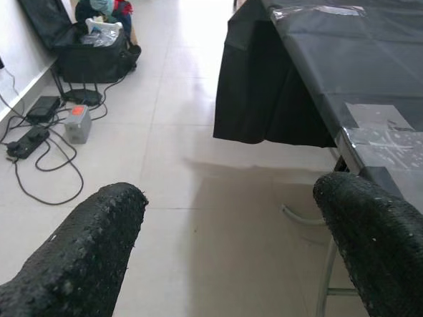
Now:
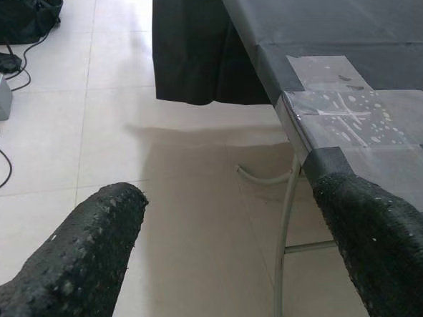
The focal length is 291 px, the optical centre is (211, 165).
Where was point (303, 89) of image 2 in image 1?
[358, 126]
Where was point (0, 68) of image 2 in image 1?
[86, 101]
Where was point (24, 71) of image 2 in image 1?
[103, 104]
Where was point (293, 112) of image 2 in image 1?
[350, 141]
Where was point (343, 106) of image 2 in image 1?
[390, 140]
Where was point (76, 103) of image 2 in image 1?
[142, 134]
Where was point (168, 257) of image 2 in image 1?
[210, 282]
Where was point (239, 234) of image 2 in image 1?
[280, 271]
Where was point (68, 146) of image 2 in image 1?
[131, 170]
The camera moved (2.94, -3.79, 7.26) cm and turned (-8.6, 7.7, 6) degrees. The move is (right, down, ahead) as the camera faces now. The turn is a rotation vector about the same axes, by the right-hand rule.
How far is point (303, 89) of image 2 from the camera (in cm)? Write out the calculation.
In image 1: (358, 126)
Lens distortion: small
With the camera's turn undone = (358, 126) rotated by (8.6, -7.7, -6) degrees = (309, 71)
Disparity in y = 71 − 89 = -18 px
Pixels from centre = 71 − 165 = -94 px
Depth = (focal length × move down − pixels from centre × move ahead) ÷ disparity = (291 × (-3.79) − (-94) × 7.26) ÷ (-18) = (-1102.89 − (-682.44)) ÷ (-18) = -420.45 ÷ (-18) = 23.4 cm
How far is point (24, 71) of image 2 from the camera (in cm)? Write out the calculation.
In image 1: (103, 104)
Lens distortion: small
With the camera's turn undone = (103, 104) rotated by (8.6, -7.7, -6) degrees = (41, 66)
Disparity in x = 41 − 24 = 17 px
Pixels from centre = 41 − 211 = -170 px
Depth = (focal length × move right − pixels from centre × move ahead) ÷ disparity = (291 × 2.94 − (-170) × 7.26) ÷ 17 = (855.54 − (-1234.2)) ÷ 17 = 2089.74 ÷ 17 = 122.9 cm
